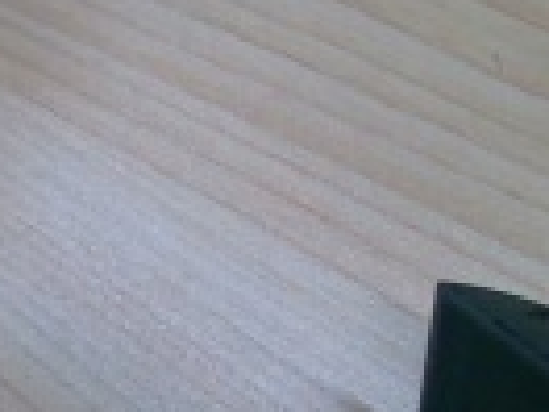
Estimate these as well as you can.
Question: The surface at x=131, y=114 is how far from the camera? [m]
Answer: 0.129 m

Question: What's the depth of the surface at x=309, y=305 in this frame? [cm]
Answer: 11.9 cm

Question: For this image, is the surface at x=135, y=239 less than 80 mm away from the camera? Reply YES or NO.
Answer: NO

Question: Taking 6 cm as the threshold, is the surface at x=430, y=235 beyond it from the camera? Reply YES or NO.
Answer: YES

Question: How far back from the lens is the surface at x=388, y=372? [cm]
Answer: 11.6 cm

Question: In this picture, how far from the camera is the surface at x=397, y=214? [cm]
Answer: 13.0 cm

